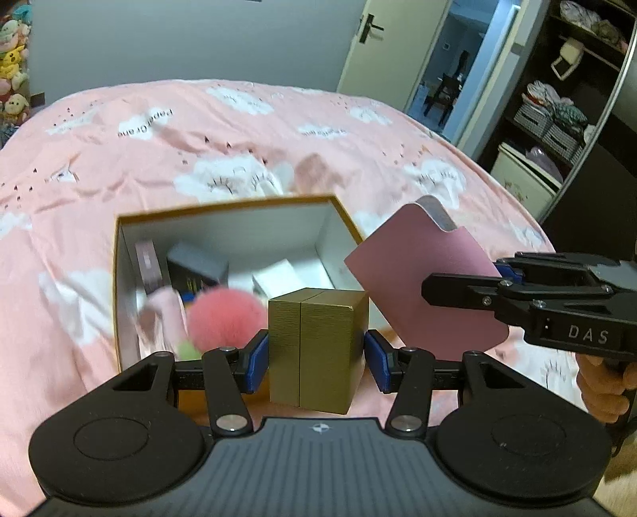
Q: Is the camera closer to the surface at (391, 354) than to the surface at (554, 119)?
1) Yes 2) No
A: 1
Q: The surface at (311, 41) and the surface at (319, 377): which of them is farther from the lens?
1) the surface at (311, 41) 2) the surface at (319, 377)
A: 1
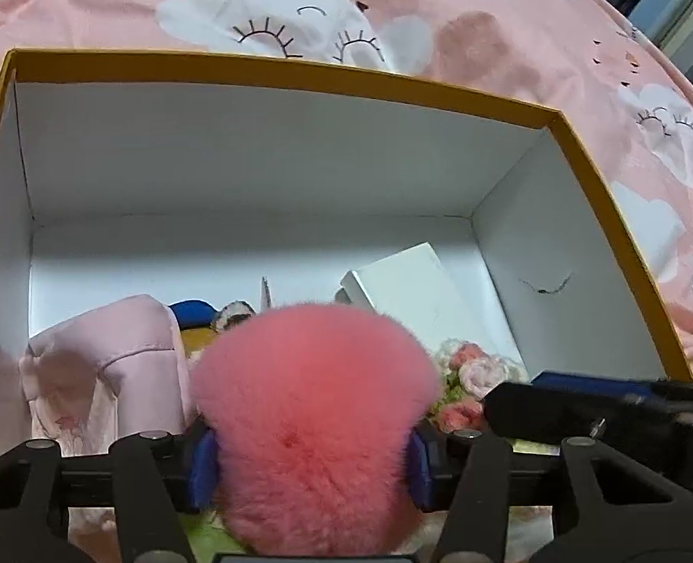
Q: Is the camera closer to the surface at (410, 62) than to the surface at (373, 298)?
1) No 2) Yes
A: 1
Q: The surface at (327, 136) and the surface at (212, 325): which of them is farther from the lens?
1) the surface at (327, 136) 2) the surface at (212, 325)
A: 1
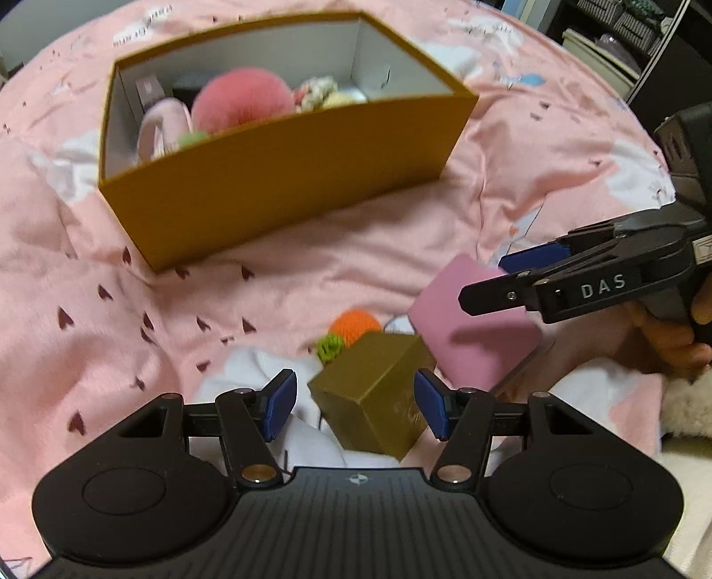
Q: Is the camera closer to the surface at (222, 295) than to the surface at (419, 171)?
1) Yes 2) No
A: 1
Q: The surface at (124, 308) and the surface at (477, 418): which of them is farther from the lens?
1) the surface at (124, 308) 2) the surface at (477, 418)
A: 1
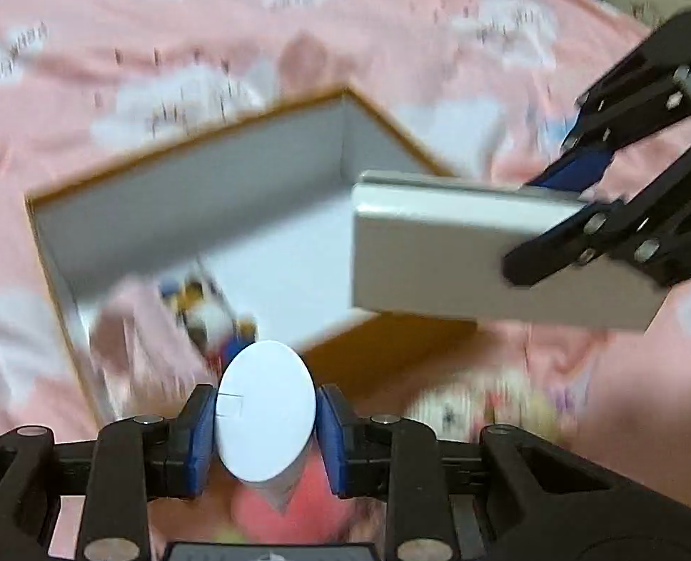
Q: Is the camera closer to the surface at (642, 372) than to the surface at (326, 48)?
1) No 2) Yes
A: 2
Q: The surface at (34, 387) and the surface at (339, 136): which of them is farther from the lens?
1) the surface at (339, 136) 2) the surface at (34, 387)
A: 1
